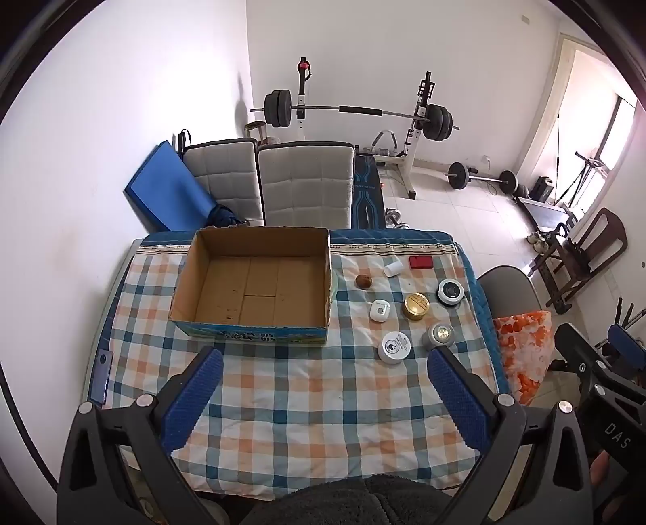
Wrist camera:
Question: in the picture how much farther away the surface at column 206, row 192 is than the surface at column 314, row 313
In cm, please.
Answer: Roughly 48 cm.

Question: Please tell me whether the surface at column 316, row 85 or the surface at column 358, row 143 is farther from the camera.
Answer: The surface at column 358, row 143.

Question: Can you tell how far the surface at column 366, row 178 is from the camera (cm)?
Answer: Roughly 183 cm.

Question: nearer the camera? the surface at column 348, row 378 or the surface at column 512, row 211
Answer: The surface at column 348, row 378.

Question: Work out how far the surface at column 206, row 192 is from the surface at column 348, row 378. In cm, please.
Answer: Roughly 104 cm.

